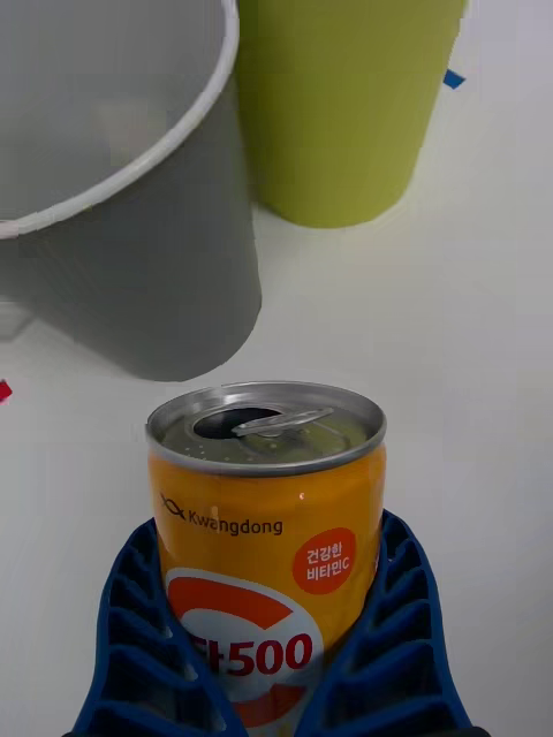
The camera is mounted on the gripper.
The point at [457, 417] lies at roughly 345 mm from the camera.
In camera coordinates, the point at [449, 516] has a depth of 318 mm.
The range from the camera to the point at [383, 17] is 236 mm.
